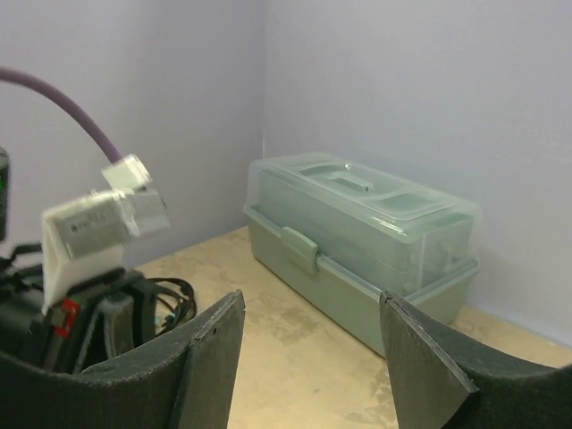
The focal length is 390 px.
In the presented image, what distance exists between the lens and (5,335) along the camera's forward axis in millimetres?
221

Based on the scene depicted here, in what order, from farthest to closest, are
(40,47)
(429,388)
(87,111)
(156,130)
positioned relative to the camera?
(156,130)
(87,111)
(40,47)
(429,388)

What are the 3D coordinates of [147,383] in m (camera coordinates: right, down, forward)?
(-0.022, 0.027, 0.063)

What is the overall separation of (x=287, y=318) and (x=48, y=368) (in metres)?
0.477

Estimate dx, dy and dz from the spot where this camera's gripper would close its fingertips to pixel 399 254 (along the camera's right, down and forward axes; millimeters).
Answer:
(135, 23, 338)

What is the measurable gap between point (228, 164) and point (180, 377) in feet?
2.924

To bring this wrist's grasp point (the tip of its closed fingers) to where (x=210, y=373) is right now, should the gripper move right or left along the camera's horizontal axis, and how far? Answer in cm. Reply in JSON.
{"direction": "left", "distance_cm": 2.9}

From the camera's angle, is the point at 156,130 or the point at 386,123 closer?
the point at 386,123

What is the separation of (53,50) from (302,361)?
2.038 ft

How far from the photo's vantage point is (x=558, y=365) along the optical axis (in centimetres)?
54.4

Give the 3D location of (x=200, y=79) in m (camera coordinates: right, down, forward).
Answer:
(-0.178, -0.283, 0.838)

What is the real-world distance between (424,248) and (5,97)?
658mm

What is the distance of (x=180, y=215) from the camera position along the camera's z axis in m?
0.887

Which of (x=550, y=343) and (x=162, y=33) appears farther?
(x=162, y=33)

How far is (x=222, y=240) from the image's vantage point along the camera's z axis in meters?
0.919

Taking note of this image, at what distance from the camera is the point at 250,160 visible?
0.998 meters

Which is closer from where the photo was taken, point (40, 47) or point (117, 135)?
point (40, 47)

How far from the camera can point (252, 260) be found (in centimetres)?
83.5

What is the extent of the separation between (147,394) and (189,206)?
0.857 m

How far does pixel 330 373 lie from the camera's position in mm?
541

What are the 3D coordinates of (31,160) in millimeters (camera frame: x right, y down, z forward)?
(-416, -88, 668)

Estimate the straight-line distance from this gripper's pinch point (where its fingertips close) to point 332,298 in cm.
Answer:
48.9

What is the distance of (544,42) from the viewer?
53.4 cm

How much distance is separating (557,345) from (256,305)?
0.504 m

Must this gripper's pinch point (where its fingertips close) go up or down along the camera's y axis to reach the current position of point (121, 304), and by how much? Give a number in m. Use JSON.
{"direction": "down", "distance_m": 0.021}

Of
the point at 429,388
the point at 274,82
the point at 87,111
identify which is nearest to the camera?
the point at 429,388

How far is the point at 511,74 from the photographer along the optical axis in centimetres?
57.2
